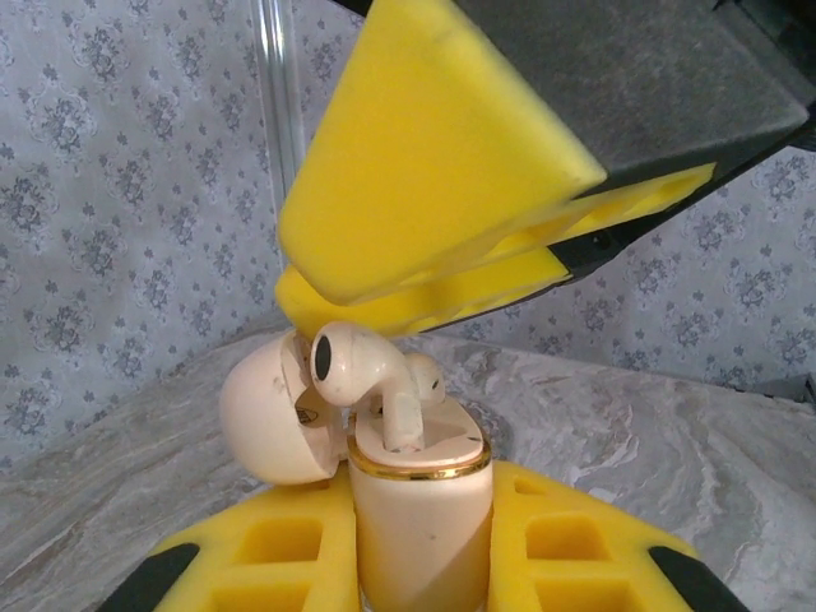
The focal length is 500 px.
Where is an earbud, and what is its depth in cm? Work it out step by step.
Location: (358, 366)
Endpoints: (311, 353), (421, 413)
Span in the image = √((421 − 311)² + (413 − 353)²) = 125 px
True span ≈ 1.8 cm
Depth = focal length × true span / span in the image = 500 × 1.8 / 125 = 7.2 cm
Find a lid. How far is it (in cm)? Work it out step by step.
Location: (284, 434)
Endpoints: (250, 356), (309, 481)
Span in the image = √((309 − 250)² + (481 − 356)²) = 138 px
True span ≈ 1.9 cm
Depth = focal length × true span / span in the image = 500 × 1.9 / 138 = 6.9 cm
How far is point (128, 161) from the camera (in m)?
0.548
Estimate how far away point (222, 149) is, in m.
0.673
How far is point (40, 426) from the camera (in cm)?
49.6
